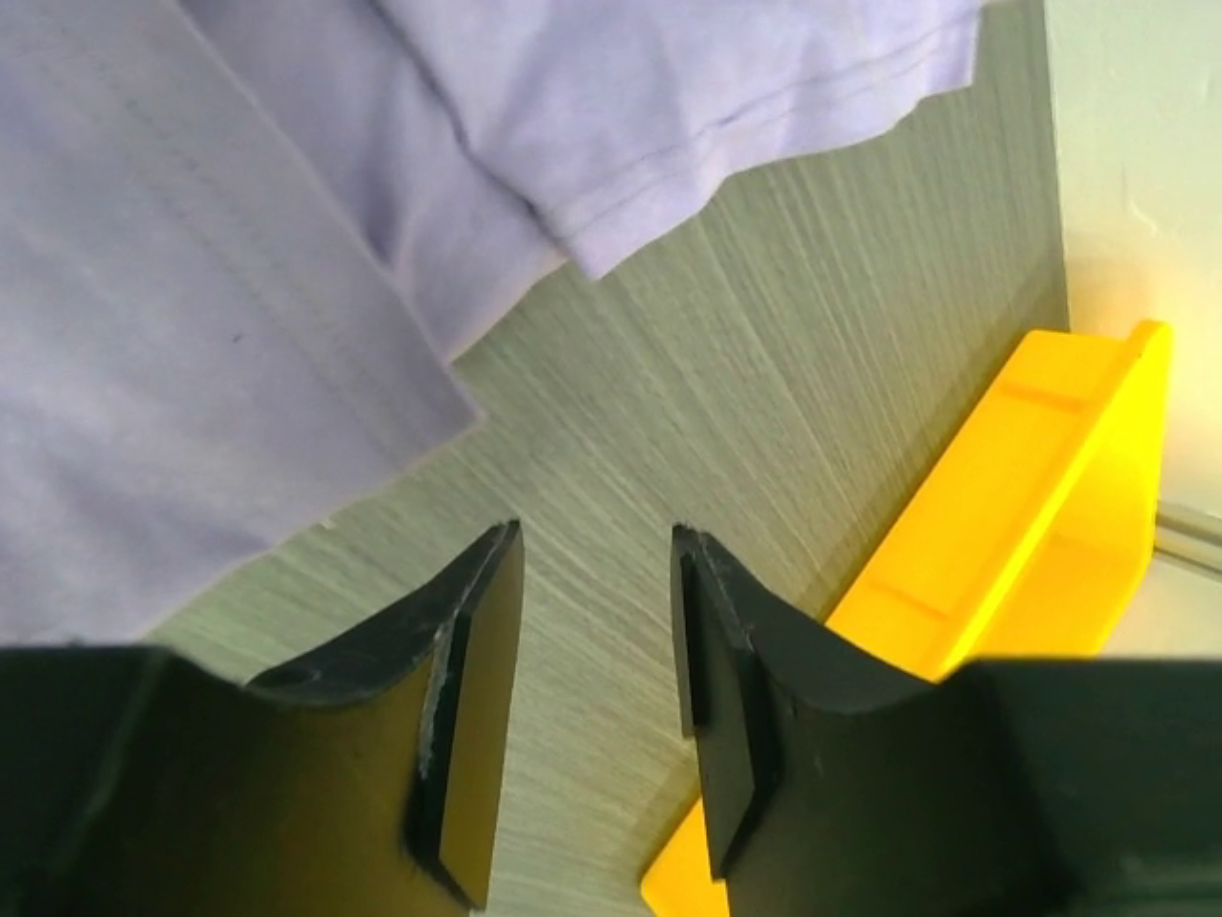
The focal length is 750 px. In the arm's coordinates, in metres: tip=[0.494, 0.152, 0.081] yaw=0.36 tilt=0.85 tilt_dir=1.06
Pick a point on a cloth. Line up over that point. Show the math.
Cloth: at (273, 205)
Spot straight below the gripper: (449, 463)
Error right in the picture ≈ -0.044 m
Error up in the picture ≈ 0.065 m
Picture right, in the arm's axes = (cos(yaw), sin(yaw)) = (cos(0.36), sin(0.36)) = (0.936, 0.352)
Picture up, in the arm's axes = (-sin(yaw), cos(yaw)) = (-0.352, 0.936)
Move = error right · picture right + error up · picture up = -0.044 · (0.936, 0.352) + 0.065 · (-0.352, 0.936) = (-0.064, 0.045) m
New position = tip + move = (0.494, 0.152) + (-0.064, 0.045) = (0.430, 0.197) m
Distance to move = √((-0.064)² + 0.045²) = 0.078 m
Already lined up (within 0.02 m)? 0.078 ≥ 0.02, so no
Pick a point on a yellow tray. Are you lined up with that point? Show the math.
Yellow tray: at (1016, 554)
Spot straight below the gripper: (449, 463)
Error right in the picture ≈ 0.231 m
Error up in the picture ≈ -0.082 m
Picture right, in the arm's axes = (cos(yaw), sin(yaw)) = (cos(0.36), sin(0.36)) = (0.936, 0.352)
Picture up, in the arm's axes = (-sin(yaw), cos(yaw)) = (-0.352, 0.936)
Move = error right · picture right + error up · picture up = 0.231 · (0.936, 0.352) + (-0.082) · (-0.352, 0.936) = (0.245, 0.005) m
New position = tip + move = (0.494, 0.152) + (0.245, 0.005) = (0.739, 0.157) m
Distance to move = √(0.245² + 0.005²) = 0.245 m
Lined up (within 0.02 m)? 0.245 ≥ 0.02, so no
